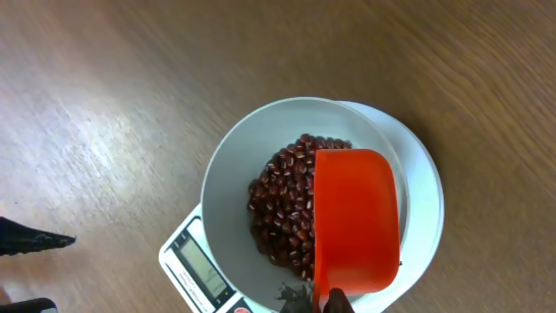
A straight line from the white bowl @ <290, 117> to the orange scoop @ <356, 205> would be 110 millimeters long.
The true width of the orange scoop @ <356, 205> is 28 millimeters.
The z-distance from the camera to the orange scoop @ <356, 205> is 109 millimeters.
Along the camera's viewing axis, the white bowl @ <290, 117> is 204 millimeters out.
The longest visible dimension of the orange scoop @ <356, 205> is 51 millimeters.
